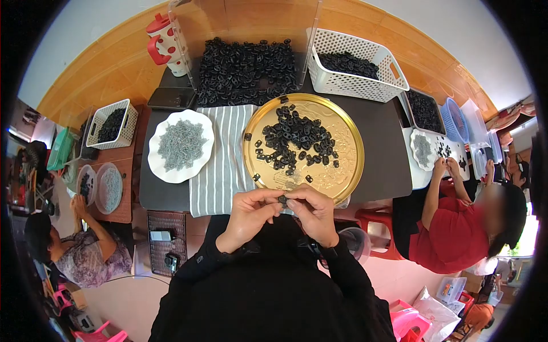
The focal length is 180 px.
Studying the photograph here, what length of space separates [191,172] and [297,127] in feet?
0.881

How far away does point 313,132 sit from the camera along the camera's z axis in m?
0.405

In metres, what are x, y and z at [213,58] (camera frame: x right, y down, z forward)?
(-0.172, -0.330, 0.387)

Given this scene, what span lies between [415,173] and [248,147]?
0.648 meters

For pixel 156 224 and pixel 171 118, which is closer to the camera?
pixel 171 118

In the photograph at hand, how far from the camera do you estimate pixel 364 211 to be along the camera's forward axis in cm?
107.2

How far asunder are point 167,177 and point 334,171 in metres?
0.404

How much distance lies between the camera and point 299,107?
0.431 metres

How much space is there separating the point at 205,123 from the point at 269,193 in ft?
0.796

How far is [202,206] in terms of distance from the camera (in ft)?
1.229

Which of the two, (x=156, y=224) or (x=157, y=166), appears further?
(x=156, y=224)

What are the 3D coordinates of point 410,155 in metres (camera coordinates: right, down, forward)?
(0.550, -0.084, 0.556)

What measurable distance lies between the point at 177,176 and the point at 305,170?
0.998ft

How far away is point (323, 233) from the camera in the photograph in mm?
292

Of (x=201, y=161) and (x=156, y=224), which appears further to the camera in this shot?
(x=156, y=224)

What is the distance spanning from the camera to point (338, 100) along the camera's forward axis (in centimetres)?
52.0

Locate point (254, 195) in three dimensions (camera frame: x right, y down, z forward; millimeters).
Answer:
(-35, 34, 296)

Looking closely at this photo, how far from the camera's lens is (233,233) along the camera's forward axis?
0.280 meters

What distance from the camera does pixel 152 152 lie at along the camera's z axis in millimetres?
373

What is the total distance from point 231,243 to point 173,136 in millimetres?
294

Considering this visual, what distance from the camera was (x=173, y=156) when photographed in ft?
1.243
